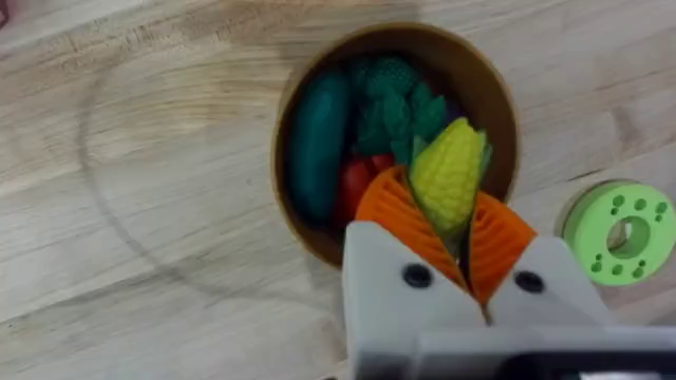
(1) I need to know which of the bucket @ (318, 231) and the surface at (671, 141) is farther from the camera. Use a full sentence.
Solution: Between the bucket @ (318, 231) and the surface at (671, 141), the greater distance from the camera belongs to the surface at (671, 141).
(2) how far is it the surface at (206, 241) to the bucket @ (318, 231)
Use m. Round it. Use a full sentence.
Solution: The segment joining the surface at (206, 241) and the bucket @ (318, 231) has a length of 0.11 metres.
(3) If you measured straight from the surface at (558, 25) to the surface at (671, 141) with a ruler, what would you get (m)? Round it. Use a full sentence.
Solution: Measured point to point, the surface at (558, 25) and the surface at (671, 141) are 0.14 metres apart.
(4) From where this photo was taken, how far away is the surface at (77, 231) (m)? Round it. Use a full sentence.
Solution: The distance between the lens and the surface at (77, 231) is 0.30 metres.
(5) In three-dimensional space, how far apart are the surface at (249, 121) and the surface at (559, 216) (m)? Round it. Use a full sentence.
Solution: Taking depth into account, the surface at (249, 121) and the surface at (559, 216) are 0.27 metres apart.
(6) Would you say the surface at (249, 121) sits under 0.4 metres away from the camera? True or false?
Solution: True
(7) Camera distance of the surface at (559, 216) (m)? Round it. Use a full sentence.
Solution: The distance from the camera to the surface at (559, 216) is 0.33 metres.
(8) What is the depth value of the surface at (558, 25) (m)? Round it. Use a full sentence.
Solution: The distance between the lens and the surface at (558, 25) is 0.31 metres.
